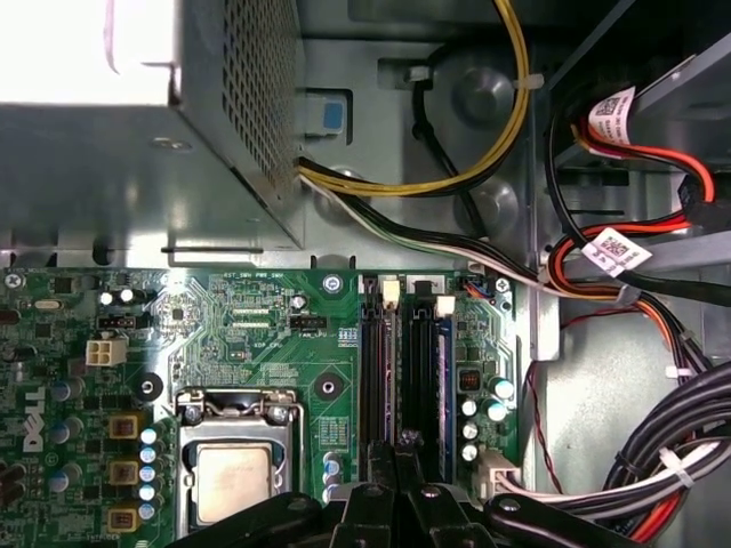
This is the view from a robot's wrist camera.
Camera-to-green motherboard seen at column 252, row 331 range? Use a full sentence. The green motherboard seen at column 252, row 331 has a depth from the camera of 19.1 cm.
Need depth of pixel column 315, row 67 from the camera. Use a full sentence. The distance from the camera to pixel column 315, row 67 is 20.9 cm.
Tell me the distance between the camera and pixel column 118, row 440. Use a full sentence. The range from the camera to pixel column 118, row 440 is 18.6 cm.
